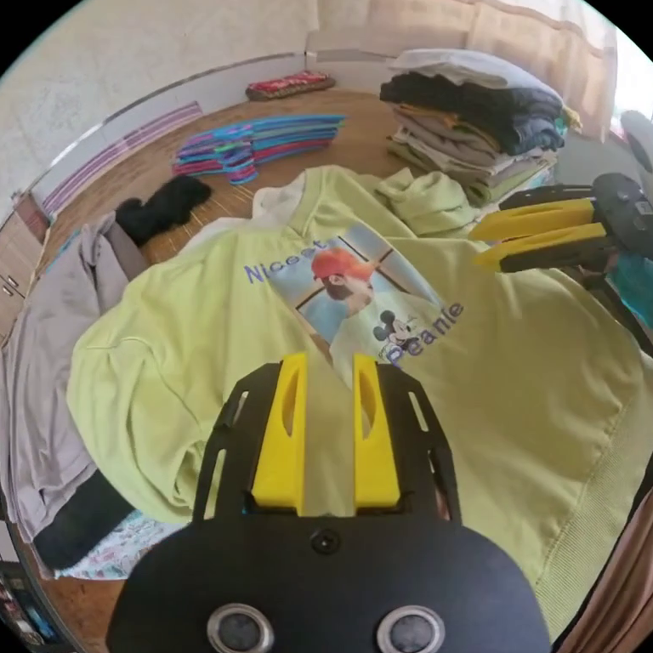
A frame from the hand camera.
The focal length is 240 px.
Prompt: Depth reading at the chest at [468, 380]?
Response: 20.8 centimeters

Prompt: Camera-to-surface at [139, 340] range?
Response: 21.8 centimeters

Prompt: What depth does the camera see the surface at [417, 189] at?
Response: 32.8 centimeters

Prompt: How far away does the surface at [316, 421] sit from the point where this was shot?
Response: 19.8 centimeters

Prompt: What's the camera depth reading for the surface at [280, 476]?
Response: 6.2 centimeters

Prompt: Is the surface at [277, 239] more distant from the camera than 20 centimeters?
Response: Yes

Prompt: Estimate depth: the surface at [547, 383].
Response: 16.9 centimeters

